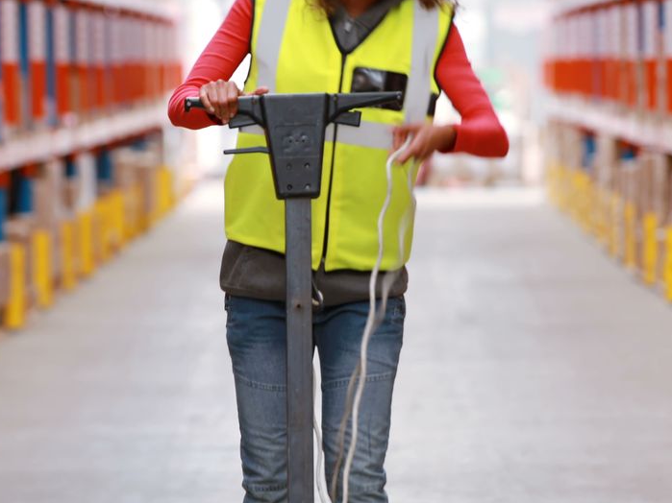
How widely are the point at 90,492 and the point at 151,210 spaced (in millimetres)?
21855

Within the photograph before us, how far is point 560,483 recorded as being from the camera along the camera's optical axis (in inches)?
449

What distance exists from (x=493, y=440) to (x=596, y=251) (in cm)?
1489

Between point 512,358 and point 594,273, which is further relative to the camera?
point 594,273

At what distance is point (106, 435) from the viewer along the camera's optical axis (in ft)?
43.7

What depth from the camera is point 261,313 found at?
6.56m

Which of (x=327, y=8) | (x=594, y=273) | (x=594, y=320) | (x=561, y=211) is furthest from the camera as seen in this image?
(x=561, y=211)

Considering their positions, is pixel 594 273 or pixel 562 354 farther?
pixel 594 273

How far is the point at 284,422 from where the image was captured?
6639 mm

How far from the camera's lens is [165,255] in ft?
91.9

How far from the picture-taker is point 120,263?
2692cm

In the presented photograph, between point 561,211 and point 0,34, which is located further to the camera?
point 561,211

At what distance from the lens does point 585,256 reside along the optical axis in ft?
88.4

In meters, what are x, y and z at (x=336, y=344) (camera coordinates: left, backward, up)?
(0.00, -6.56, -0.18)

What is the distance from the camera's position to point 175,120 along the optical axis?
6.44m

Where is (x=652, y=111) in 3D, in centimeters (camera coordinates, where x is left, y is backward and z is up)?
(-216, -2304, 96)

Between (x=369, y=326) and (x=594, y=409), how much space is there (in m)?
7.98

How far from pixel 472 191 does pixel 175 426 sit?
96.3ft

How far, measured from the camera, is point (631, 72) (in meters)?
25.6

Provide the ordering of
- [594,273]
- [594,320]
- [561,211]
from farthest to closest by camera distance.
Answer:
[561,211]
[594,273]
[594,320]

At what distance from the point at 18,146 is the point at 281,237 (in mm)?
14078

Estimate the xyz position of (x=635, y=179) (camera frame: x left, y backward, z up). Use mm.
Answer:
(-2152, -24169, 521)

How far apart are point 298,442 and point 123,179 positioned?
24452 millimetres
